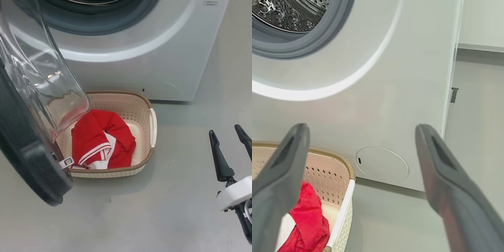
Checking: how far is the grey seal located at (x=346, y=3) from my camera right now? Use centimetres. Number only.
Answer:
34.3
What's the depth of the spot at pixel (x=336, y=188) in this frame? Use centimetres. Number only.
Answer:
50.3
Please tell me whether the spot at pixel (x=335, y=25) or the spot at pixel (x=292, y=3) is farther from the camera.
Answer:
spot at pixel (x=292, y=3)
